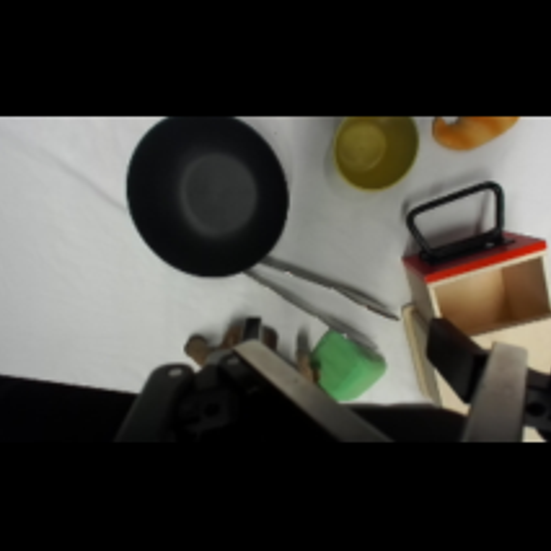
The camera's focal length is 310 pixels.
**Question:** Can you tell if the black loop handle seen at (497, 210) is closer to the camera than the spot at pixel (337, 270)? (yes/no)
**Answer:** Yes.

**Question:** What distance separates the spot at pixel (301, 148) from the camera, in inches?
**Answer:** Roughly 15.0 in.

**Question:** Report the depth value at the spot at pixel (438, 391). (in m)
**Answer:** Roughly 0.365 m.

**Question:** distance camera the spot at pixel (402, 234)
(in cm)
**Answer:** Roughly 40.3 cm.

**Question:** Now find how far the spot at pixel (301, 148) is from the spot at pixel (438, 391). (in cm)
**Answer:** Roughly 33.6 cm.

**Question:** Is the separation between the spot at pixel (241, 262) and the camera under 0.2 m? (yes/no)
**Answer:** No.

